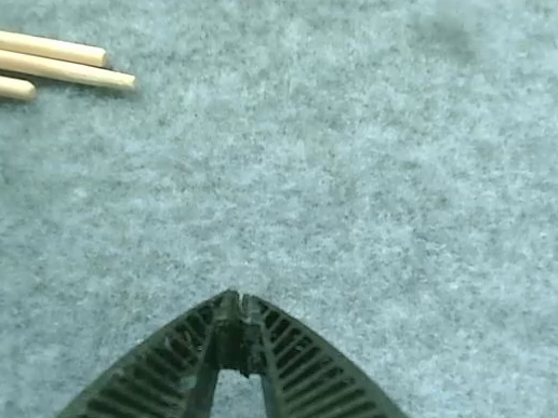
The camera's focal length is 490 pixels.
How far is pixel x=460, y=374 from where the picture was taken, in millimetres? It's 141 mm away.
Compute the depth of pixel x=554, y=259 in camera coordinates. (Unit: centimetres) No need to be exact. Roughly 15 cm from the viewpoint.
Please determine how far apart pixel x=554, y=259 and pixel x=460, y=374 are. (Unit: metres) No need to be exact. The distance is about 0.05 m.
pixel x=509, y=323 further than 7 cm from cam Yes
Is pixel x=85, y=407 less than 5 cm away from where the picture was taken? No
